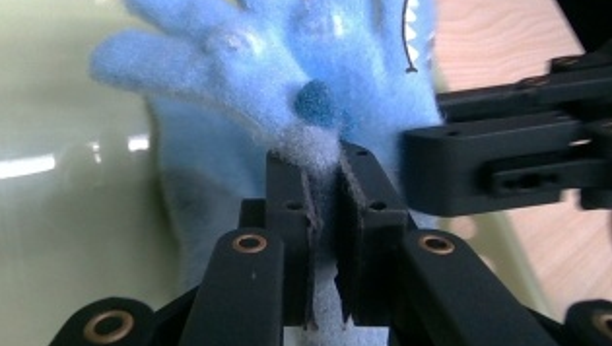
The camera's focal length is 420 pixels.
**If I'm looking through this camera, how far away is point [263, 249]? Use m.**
0.068 m.

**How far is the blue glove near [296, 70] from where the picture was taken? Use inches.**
3.8 in.

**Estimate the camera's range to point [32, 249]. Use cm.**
13.4 cm.

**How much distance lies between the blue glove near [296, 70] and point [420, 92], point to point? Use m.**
0.030 m.

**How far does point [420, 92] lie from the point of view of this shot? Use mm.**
101 mm.

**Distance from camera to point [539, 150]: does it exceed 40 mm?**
Yes.

